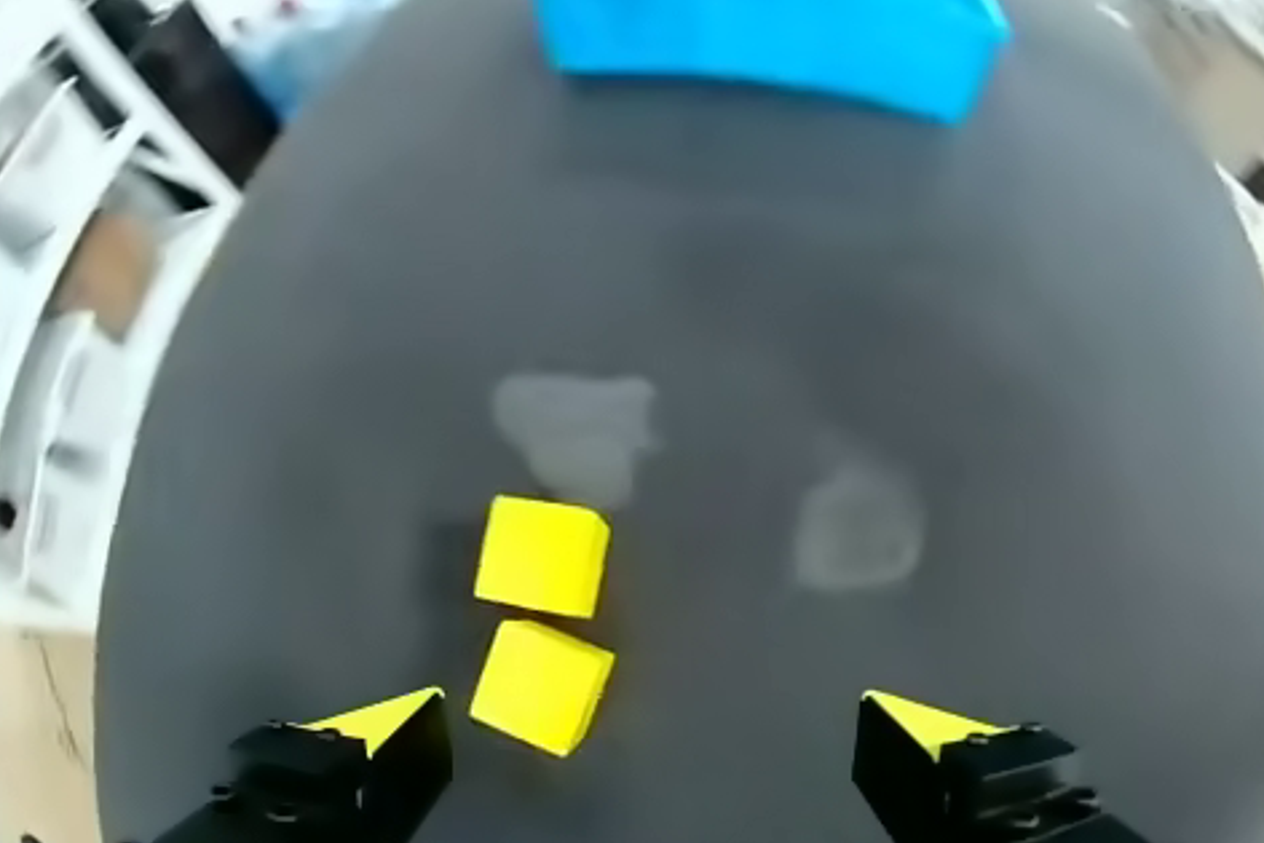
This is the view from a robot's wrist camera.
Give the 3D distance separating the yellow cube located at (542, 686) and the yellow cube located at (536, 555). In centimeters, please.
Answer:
3.7
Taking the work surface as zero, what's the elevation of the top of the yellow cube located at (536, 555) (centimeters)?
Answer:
2.9
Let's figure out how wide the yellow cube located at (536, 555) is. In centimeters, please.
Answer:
3.5
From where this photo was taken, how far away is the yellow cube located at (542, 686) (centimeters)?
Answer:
14.7
